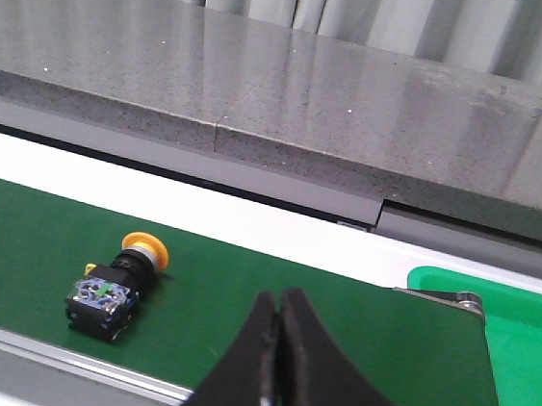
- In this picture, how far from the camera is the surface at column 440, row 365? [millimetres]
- 334 mm.
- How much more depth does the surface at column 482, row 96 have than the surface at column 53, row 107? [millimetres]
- 212 mm.
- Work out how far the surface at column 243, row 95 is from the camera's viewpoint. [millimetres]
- 633 mm.
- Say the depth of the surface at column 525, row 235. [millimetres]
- 516 mm.
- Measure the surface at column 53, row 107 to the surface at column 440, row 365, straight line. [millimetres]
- 522 mm.
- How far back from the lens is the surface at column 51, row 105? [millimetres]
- 592 mm.
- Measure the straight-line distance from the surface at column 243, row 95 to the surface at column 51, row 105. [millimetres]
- 237 mm.
